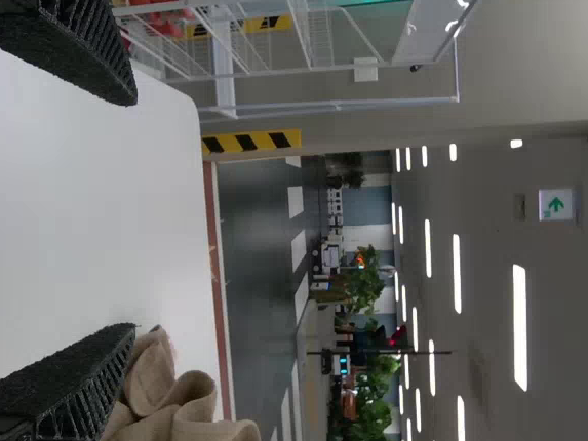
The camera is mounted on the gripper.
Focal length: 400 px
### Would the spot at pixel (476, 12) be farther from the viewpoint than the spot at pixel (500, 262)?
No

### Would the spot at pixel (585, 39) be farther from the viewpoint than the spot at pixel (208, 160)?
No

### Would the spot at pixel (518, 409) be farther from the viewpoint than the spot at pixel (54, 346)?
Yes

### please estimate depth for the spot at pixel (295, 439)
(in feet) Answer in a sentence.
It's roughly 20.0 feet from the lens.

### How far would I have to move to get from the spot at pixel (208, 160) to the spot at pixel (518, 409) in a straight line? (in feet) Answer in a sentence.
That's roughly 13.6 feet.

